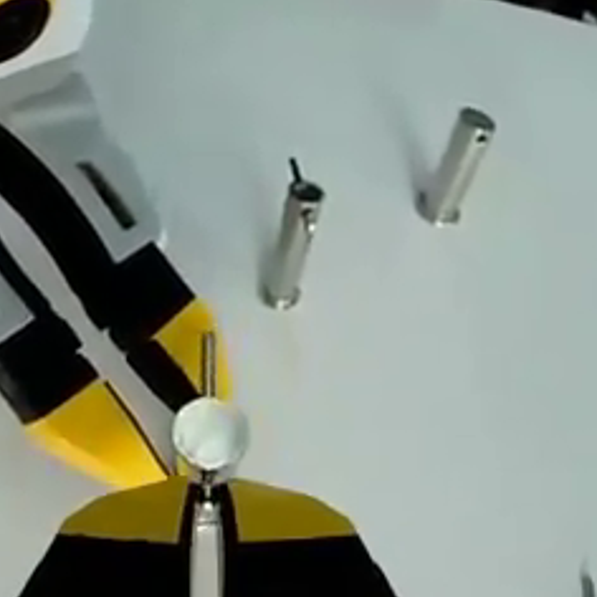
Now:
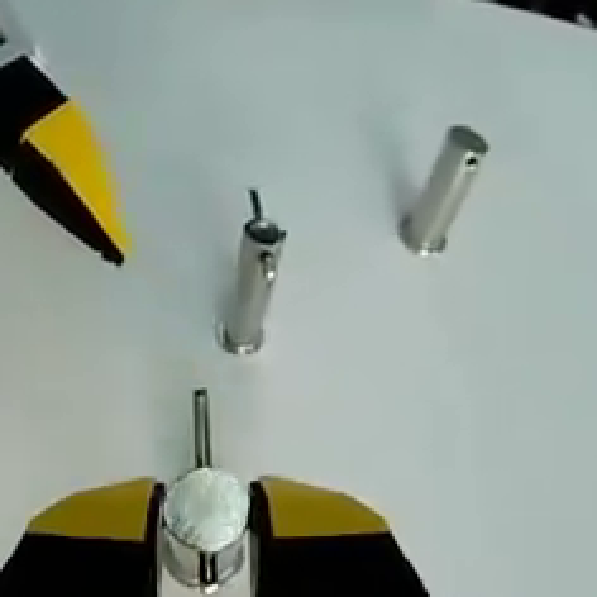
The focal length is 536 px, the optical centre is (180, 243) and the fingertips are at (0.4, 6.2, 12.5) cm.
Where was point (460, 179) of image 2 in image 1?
[471, 155]
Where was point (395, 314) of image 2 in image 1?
[415, 274]
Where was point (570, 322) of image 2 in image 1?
[573, 287]
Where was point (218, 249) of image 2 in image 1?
[254, 215]
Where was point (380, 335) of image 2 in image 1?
[402, 291]
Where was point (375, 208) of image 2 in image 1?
[393, 180]
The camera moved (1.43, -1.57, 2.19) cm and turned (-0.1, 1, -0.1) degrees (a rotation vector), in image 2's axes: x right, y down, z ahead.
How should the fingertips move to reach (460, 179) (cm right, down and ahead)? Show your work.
Match in image 1: (471, 155)
Lens distortion: too large to triangulate
Depth ≈ 21.3 cm
Right of the camera ≈ 12.4 cm
Down from the camera ≈ -2.8 cm
From the fingertips = (right, down, depth) - fingertips = (12.4, -2.8, 21.3) - (0.4, 6.2, 12.5) = (12.0, -9.0, 8.8) cm
Is that point where the fingertips would close? no
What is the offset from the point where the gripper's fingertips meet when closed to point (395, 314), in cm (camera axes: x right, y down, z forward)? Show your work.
Match in image 1: (415, 274)
Lens distortion: large, but it has little effect on this depth
With the camera's turn undone = (415, 274) rotated by (0.1, -1, 0.1) degrees = (404, 273)
Disparity in y = 273 - 314 = -41 px
Pixels from centre = 273 - 243 = 30 px
Depth = (focal length * move down - pixels from centre * move ahead) / disparity = (536 * (-1.57) - 30 * 2.19) / (-41) = (-841.52 - 65.7) / (-41) = -907.22 / (-41) = 22.1 cm
Right of the camera ≈ 9.5 cm
Down from the camera ≈ 3.2 cm
From the fingertips = (right, down, depth) - fingertips = (9.5, 3.2, 22.1) - (0.4, 6.2, 12.5) = (9.1, -3.0, 9.6) cm
Is that point where the fingertips would close? no
